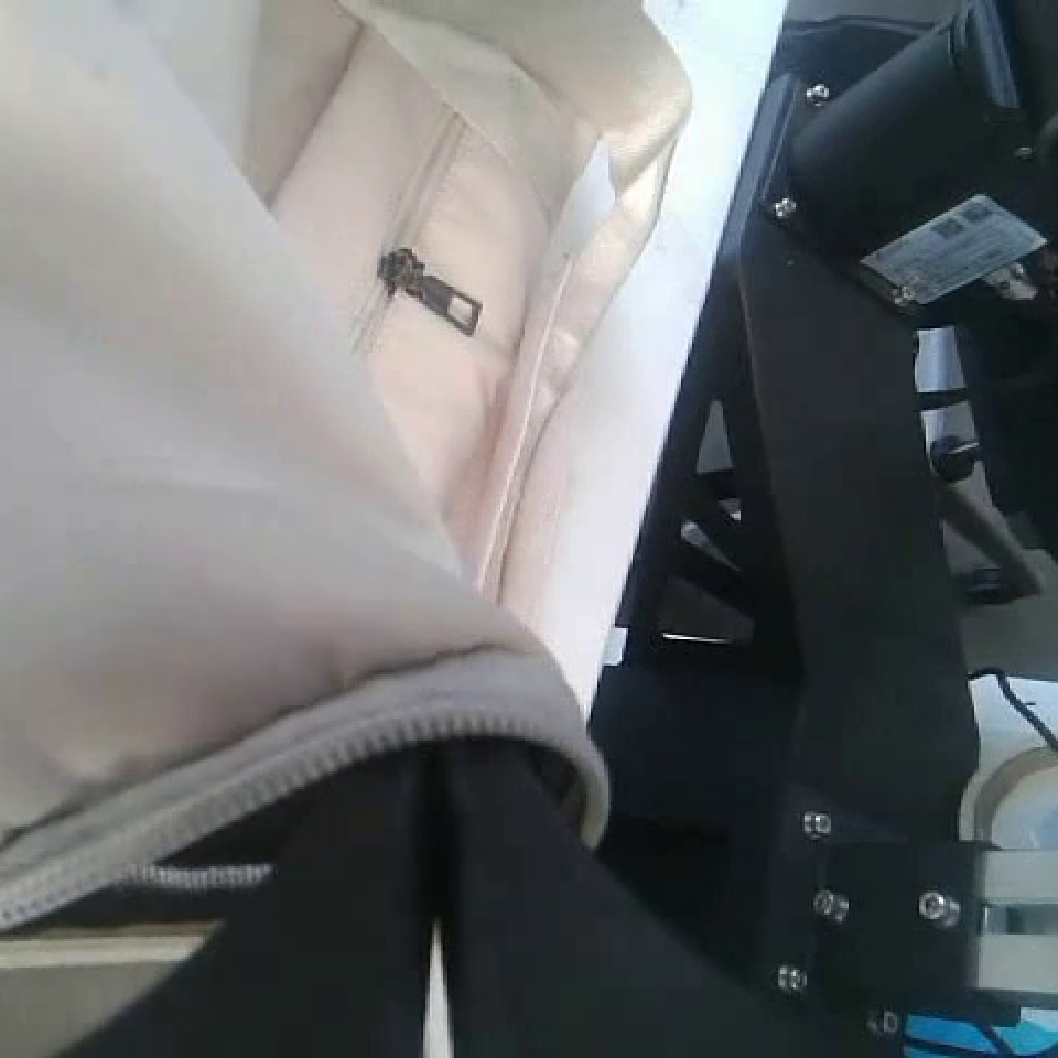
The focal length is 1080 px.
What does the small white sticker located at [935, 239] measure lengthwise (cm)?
Approximately 6.5 cm.
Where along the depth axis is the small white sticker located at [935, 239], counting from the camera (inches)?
Close to 18.0 in.
